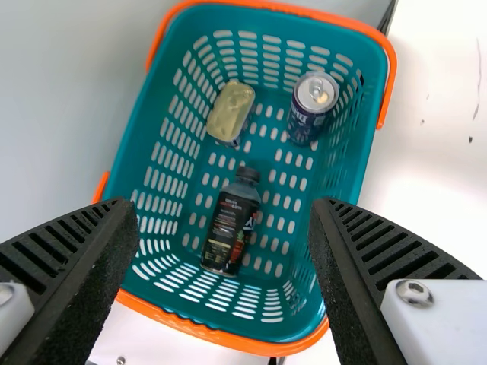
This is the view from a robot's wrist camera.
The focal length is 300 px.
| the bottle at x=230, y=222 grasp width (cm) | 6.2 |
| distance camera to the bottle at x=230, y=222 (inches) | 17.0 |
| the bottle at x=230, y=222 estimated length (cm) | 16.2 |
